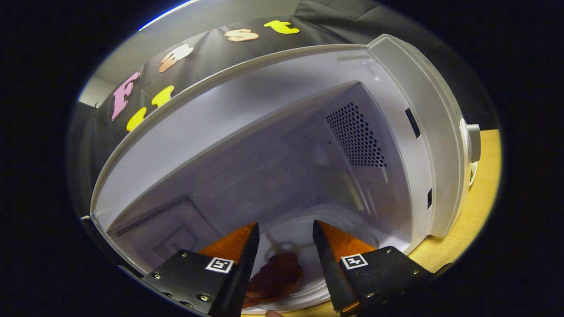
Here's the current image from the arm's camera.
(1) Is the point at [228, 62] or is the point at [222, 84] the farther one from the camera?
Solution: point at [228, 62]
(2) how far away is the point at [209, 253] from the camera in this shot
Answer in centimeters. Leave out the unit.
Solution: 6.8
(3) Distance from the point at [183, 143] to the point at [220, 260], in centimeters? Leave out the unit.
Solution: 7.8
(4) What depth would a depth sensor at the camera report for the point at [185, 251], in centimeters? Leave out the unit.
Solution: 5.8
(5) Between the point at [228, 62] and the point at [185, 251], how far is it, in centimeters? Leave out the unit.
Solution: 70.4
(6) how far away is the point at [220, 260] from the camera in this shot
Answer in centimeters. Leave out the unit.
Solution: 5.8
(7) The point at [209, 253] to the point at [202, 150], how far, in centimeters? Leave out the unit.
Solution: 7.5
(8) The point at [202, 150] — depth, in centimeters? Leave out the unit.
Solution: 7.1
